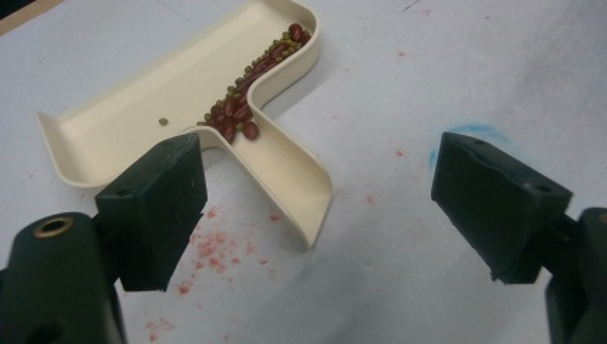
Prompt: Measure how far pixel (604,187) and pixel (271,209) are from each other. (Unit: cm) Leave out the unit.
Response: 14.3

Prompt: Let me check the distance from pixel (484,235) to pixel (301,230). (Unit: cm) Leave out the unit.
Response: 7.6

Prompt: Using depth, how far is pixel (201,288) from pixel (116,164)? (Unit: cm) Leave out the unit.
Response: 9.7

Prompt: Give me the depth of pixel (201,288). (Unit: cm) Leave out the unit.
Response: 13.5

